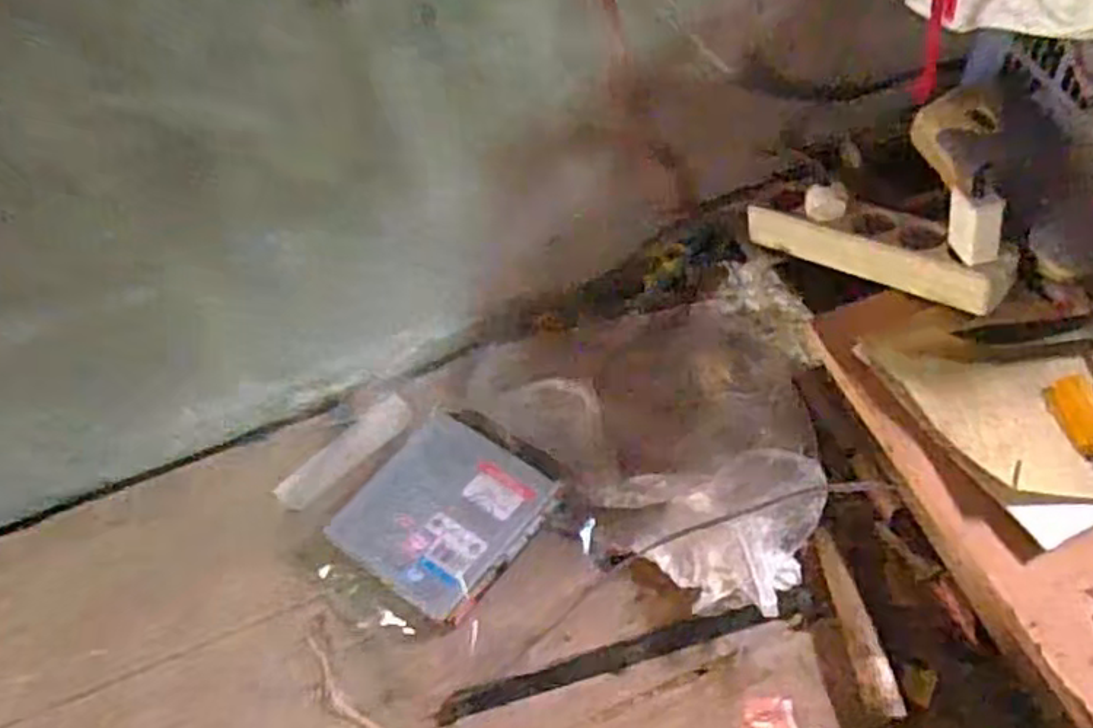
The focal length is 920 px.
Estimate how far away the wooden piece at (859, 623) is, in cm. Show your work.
Edge pixels: (819, 527), (890, 721)
Real size ≈ 14.6 cm
Size in the image = √((890 - 819)² + (721 - 527)²) = 207 px
Distance from the camera = focal length × real size / size in the image = 920 × 14.6 / 207 = 64.9 cm
